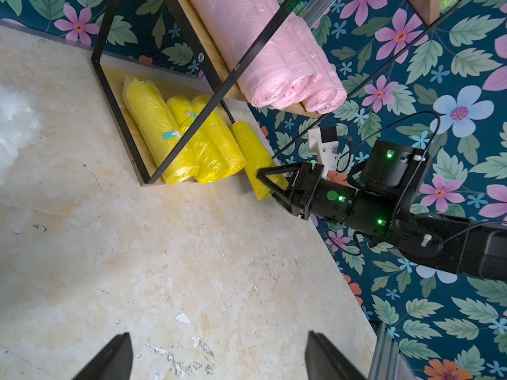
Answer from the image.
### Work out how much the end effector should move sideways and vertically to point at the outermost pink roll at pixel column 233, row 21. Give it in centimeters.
0.9 cm to the right, 13.7 cm up

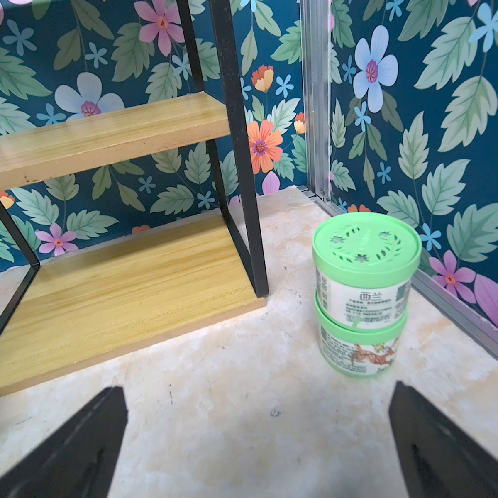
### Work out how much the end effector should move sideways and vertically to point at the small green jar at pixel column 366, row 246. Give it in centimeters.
7.2 cm to the right, 0.1 cm up

